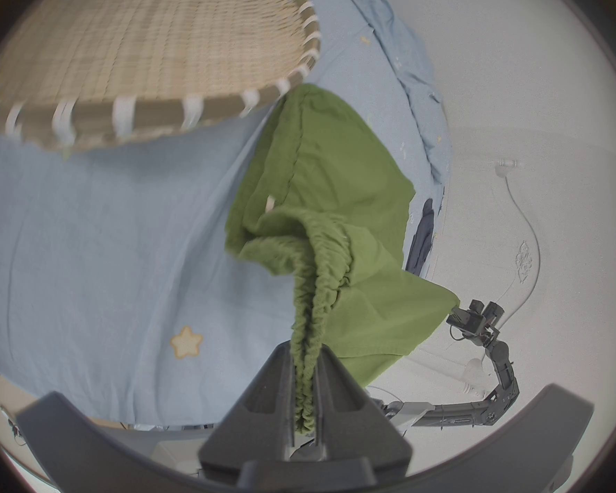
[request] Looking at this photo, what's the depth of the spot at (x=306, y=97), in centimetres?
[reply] Looks like 17.3 cm.
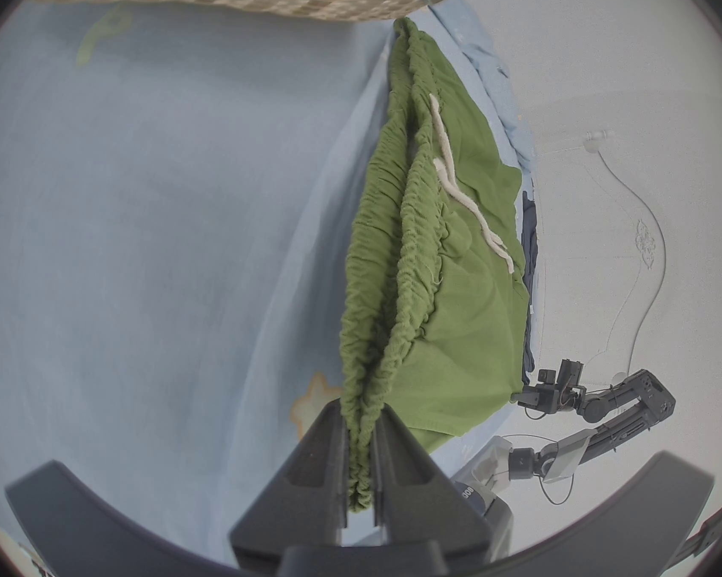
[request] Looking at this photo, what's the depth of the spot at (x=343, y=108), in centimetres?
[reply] Looks like 10.6 cm.
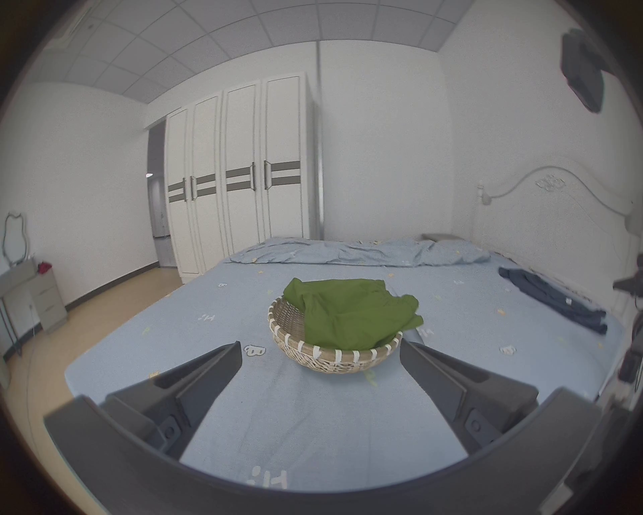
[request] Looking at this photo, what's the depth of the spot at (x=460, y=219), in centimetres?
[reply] Looks like 153.8 cm.
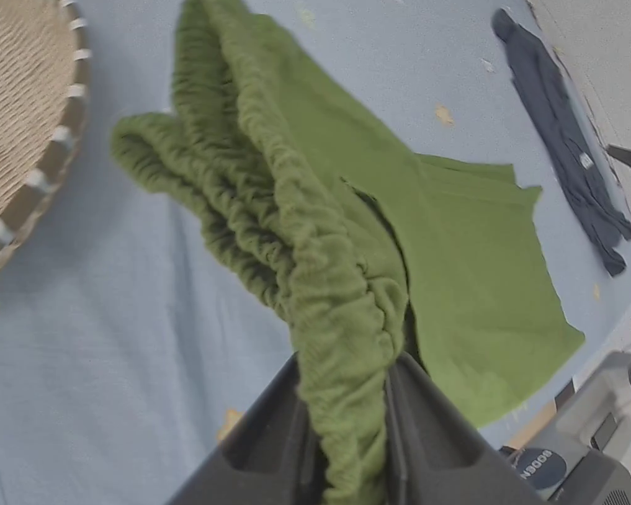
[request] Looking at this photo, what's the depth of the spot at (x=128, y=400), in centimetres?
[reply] Looks like 20.4 cm.
